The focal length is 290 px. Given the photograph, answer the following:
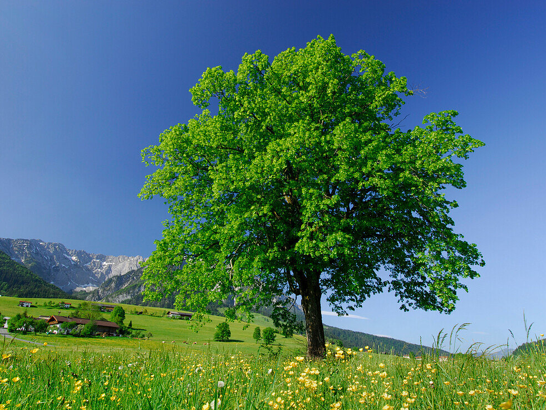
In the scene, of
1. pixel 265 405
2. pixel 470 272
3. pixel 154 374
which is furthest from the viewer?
pixel 470 272

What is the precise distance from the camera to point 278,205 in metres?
15.6

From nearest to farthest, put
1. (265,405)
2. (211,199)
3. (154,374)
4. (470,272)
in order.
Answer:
(265,405) → (154,374) → (470,272) → (211,199)

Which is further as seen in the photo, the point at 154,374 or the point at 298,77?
the point at 298,77

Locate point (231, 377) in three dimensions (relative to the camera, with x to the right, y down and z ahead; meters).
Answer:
(-0.67, 2.79, 4.68)

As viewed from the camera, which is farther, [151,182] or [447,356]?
[151,182]

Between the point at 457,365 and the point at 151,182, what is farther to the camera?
the point at 151,182

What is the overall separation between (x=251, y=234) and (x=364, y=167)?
643 cm

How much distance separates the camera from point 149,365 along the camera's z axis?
221 inches

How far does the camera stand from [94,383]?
13.4 feet

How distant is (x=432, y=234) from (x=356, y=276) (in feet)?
13.9

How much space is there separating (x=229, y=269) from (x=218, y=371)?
1058 cm

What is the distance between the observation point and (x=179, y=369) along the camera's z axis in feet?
17.0

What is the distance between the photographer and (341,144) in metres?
12.9

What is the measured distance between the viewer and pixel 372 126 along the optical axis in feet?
53.2

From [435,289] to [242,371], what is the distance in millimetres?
10824

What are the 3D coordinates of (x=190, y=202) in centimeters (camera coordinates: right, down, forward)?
(-468, -15, 1632)

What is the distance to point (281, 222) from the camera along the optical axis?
15456mm

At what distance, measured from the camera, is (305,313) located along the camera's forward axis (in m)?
16.0

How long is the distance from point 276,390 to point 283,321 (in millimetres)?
15946

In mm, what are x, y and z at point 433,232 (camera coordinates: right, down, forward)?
(7775, 1328, 14270)

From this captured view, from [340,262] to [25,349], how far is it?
1333cm

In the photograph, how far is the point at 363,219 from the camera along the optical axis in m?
15.0
